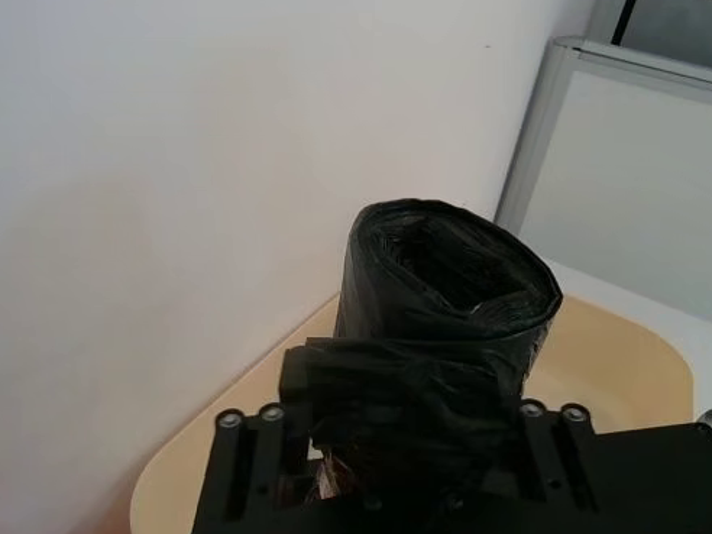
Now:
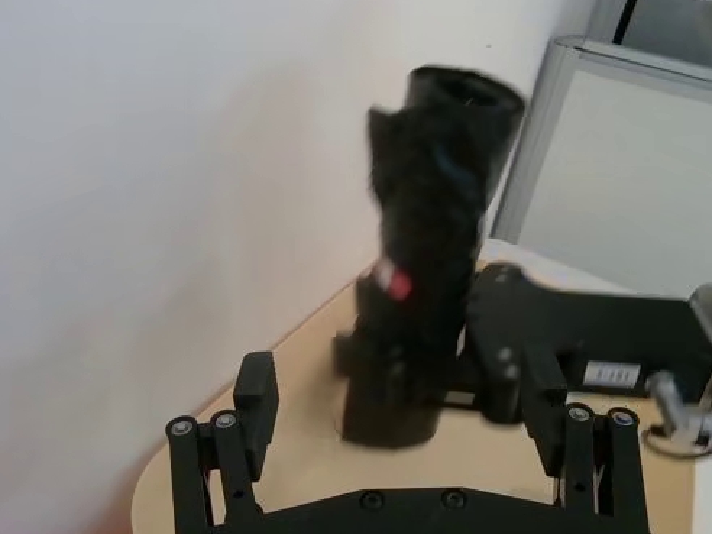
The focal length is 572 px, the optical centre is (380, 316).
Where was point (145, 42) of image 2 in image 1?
[143, 49]
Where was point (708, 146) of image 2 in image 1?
[706, 147]
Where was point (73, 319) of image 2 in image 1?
[71, 323]
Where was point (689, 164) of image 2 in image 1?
[687, 164]
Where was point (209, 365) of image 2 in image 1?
[207, 367]
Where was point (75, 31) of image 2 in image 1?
[74, 38]
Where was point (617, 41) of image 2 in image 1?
[616, 41]
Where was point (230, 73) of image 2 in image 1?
[228, 77]
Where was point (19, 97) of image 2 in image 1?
[18, 105]
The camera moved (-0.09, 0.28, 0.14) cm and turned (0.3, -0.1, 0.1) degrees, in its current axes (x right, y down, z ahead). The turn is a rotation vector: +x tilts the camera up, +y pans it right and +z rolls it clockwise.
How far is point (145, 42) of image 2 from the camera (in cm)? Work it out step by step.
In image 1: (143, 49)
Lens distortion: small
With the camera's turn undone = (143, 49) rotated by (-0.3, 0.1, -0.1) degrees = (144, 53)
Parallax in y = 53 - 42 = 11 px
Pixels from centre = 53 - 316 = -263 px
Depth = (focal length * move down - pixels from centre * move ahead) / parallax = (572 * 0.28 - (-263) * 0.14) / 11 = (160.16 - (-36.82)) / 11 = 196.98 / 11 = 17.9 cm
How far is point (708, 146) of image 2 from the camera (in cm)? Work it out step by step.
In image 1: (706, 147)
Lens distortion: small
With the camera's turn undone = (706, 147) rotated by (-0.3, 0.1, -0.1) degrees = (707, 150)
Parallax in y = 150 - 146 = 4 px, too small to triangulate
Estimated depth: about 68.2 cm
